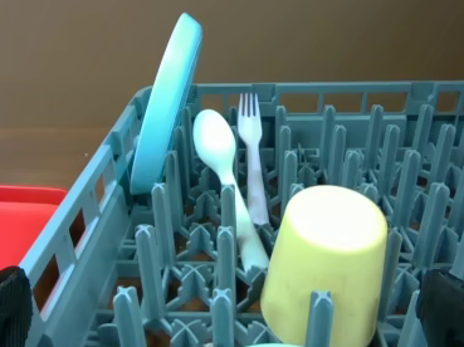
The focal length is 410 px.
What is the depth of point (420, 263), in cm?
32.7
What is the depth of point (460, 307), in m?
0.079
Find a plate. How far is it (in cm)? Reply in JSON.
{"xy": [167, 102], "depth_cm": 32.4}
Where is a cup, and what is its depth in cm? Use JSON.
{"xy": [330, 265], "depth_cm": 21.5}
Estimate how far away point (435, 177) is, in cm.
41.3
